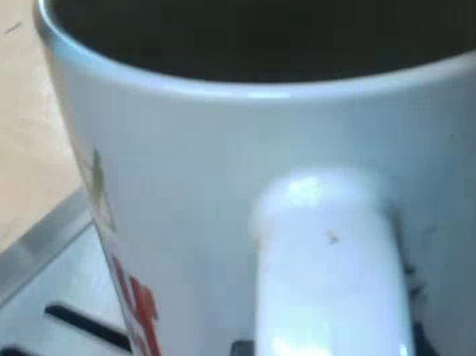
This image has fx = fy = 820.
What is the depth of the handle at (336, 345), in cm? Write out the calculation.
True span ~ 1.7 cm
Opposite edges: (255, 349), (411, 342)
Span in pixels = sqrt((411 - 255)**2 + (349 - 342)**2) = 156 px
Distance from the camera = focal length * true span / span in pixels = 820 * 1.7 / 156 = 8.9 cm
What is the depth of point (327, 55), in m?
0.112
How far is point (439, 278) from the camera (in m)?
0.126
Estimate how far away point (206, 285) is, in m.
0.121
